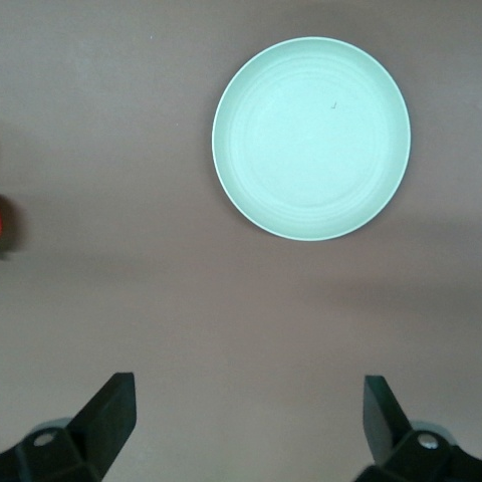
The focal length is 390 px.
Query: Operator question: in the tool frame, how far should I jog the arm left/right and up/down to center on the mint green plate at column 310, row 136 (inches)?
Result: right 2.0; up 5.9
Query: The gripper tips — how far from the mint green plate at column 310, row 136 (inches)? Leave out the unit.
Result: 13.9
